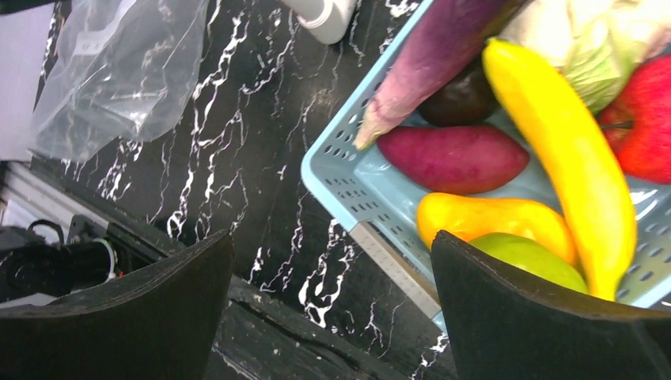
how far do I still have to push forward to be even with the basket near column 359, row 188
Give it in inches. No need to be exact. 5in more.
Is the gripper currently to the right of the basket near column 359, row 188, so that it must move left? no
